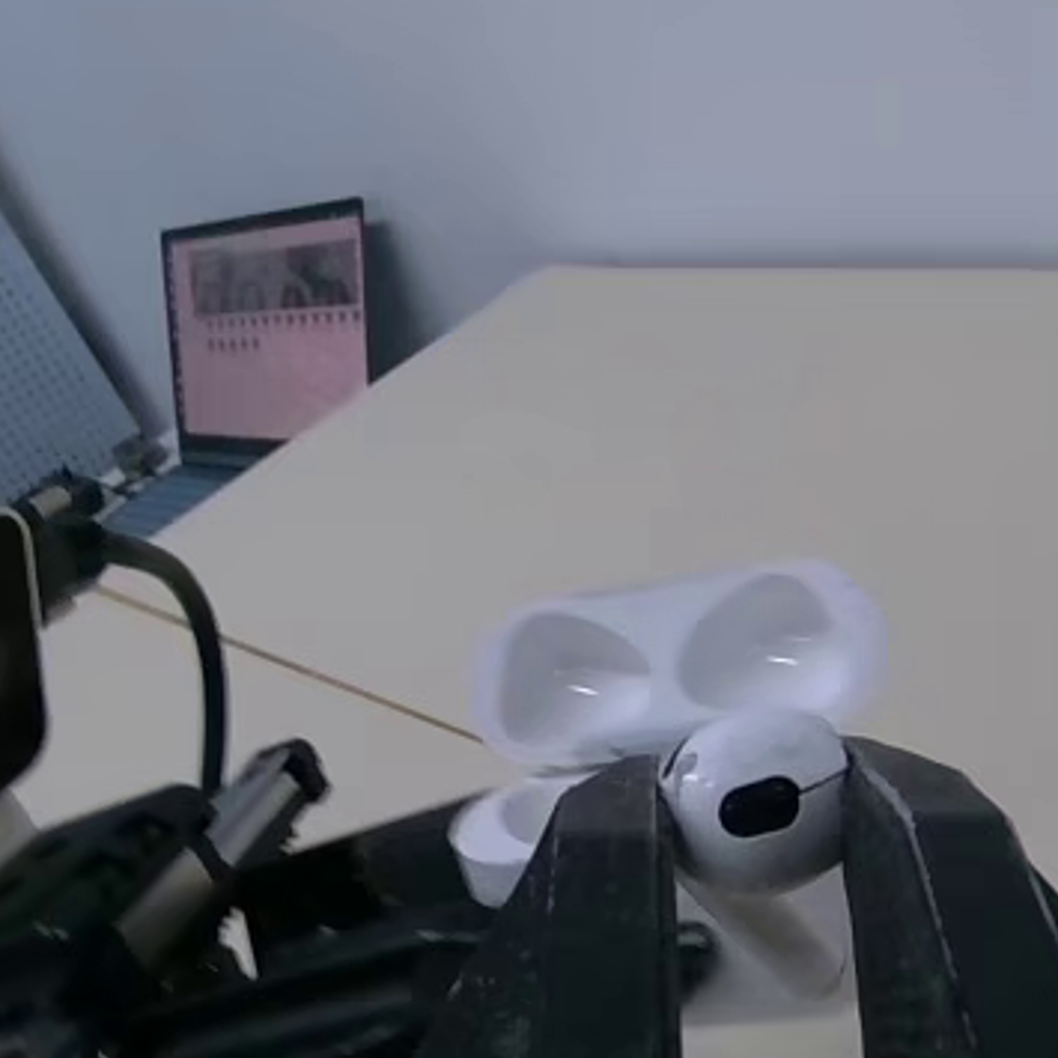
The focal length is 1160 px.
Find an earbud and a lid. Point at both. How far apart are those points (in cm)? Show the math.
Earbud: pixel (752, 788), depth: about 9.7 cm
Lid: pixel (594, 680), depth: about 13.0 cm
Offset across the image: about 1.7 cm
Depth offset = 13.0 - 9.7 = 3.3 cm
Straight-line distance = sqrt(offset across the image^2 + depth offset^2) = sqrt(1.7^2 + 3.3^2) = 3.7 cm
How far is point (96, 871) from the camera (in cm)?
15.7
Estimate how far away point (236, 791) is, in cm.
18.5
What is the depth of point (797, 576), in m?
0.12
